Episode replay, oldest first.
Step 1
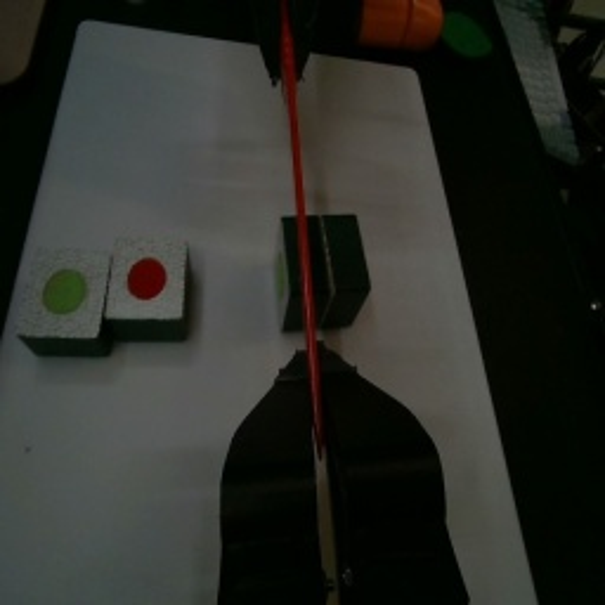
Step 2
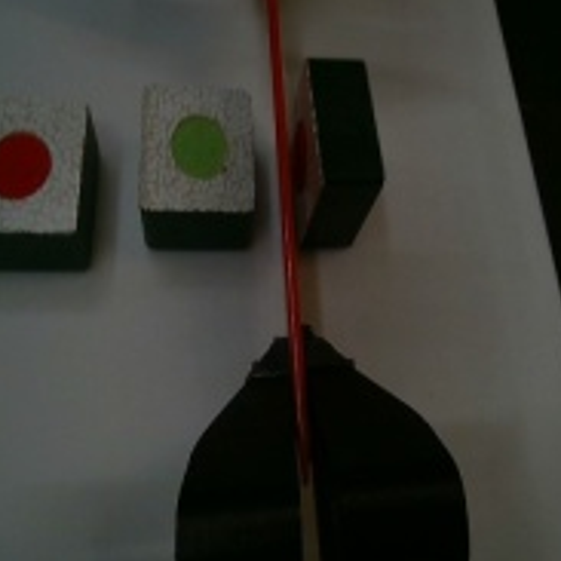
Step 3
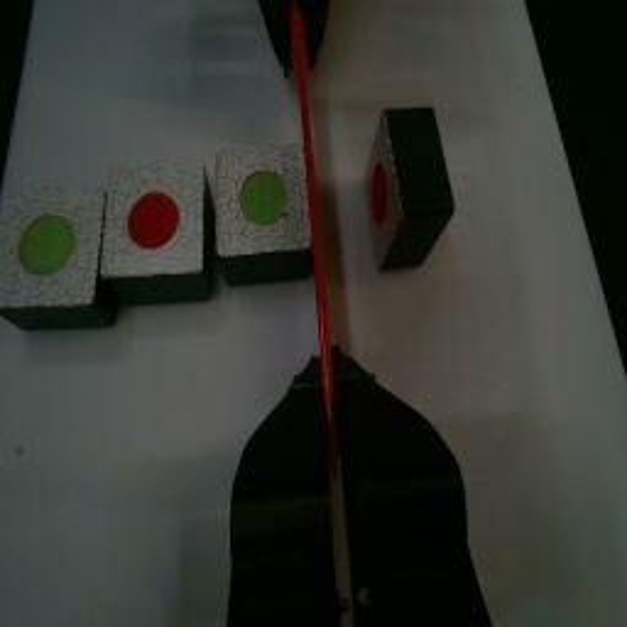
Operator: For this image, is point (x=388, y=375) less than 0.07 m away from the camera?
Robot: No
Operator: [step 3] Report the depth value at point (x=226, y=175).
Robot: 0.139 m
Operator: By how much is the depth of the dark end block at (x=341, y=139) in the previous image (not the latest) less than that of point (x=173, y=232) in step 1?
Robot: 0.063 m
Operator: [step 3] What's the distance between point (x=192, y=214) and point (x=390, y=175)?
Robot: 0.071 m
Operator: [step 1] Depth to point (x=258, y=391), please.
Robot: 0.174 m
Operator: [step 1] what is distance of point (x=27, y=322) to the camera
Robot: 0.152 m
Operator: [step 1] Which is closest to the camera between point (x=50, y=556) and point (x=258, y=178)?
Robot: Point (x=50, y=556)
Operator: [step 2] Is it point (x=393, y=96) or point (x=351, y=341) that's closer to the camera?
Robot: Point (x=351, y=341)
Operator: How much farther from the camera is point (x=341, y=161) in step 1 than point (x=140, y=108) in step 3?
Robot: 0.069 m
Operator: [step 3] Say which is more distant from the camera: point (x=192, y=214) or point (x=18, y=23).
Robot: Point (x=18, y=23)
